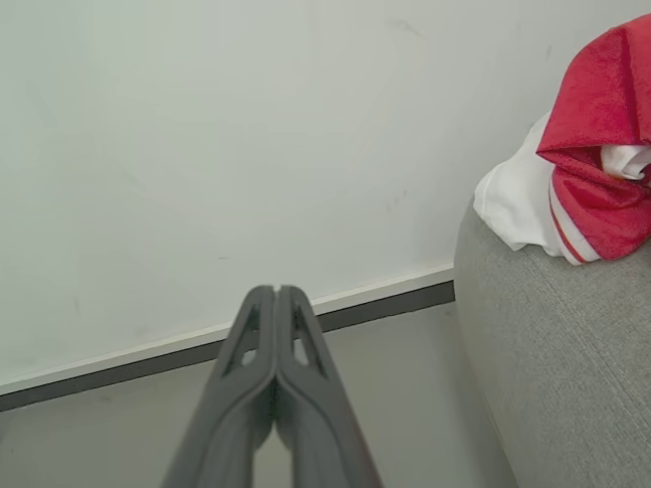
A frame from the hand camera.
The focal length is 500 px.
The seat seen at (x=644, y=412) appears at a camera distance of 24 cm.
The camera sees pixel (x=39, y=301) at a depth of 80 cm.
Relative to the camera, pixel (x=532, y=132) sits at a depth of 40 cm.
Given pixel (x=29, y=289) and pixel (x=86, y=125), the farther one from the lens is pixel (x=29, y=289).
